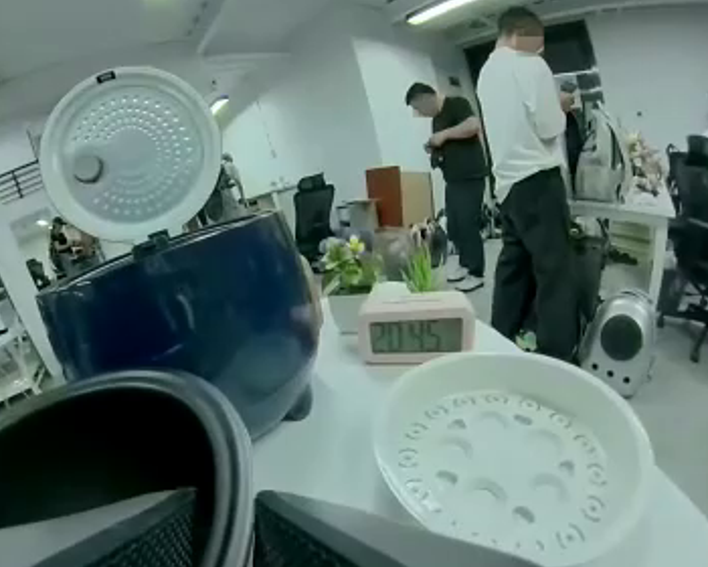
viewer distance to the small digital clock at 415,325	37.9 cm
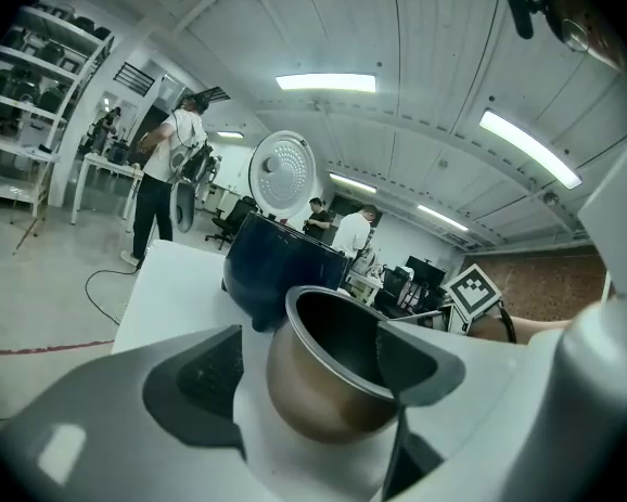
viewer distance to the pot at 316,389	13.4 cm
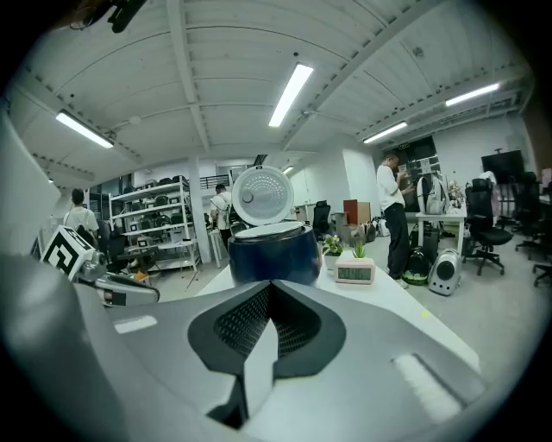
viewer distance to the cooker at 274,252	30.4 cm
